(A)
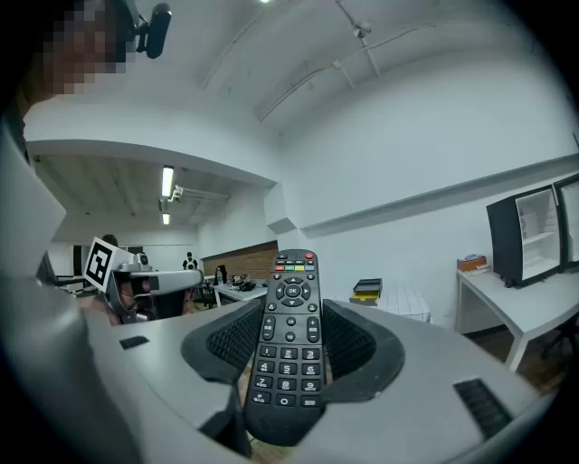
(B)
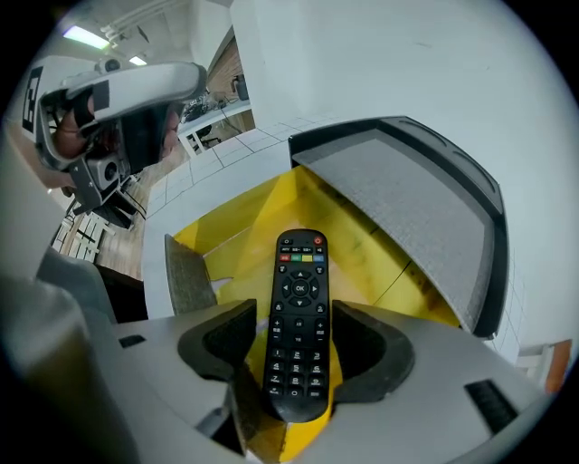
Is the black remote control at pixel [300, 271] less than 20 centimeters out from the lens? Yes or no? Yes.
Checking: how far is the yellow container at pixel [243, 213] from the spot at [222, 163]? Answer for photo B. 18.6 centimeters.
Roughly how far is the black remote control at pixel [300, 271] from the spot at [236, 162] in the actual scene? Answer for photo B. 24.6 centimeters.
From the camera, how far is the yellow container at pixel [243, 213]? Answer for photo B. 14.6 centimeters.
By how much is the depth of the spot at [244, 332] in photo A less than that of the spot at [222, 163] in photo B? 16.8 centimeters.
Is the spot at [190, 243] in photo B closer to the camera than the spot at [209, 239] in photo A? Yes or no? Yes.
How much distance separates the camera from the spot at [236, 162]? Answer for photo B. 24.6 centimeters.
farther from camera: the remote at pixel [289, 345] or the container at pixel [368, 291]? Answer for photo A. The container.
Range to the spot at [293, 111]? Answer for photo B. 62.7 centimeters.
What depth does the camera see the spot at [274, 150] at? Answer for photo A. 187.9 centimeters.
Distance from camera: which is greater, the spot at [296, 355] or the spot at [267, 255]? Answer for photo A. The spot at [267, 255].
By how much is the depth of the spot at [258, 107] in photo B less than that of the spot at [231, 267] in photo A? 257.2 centimeters.
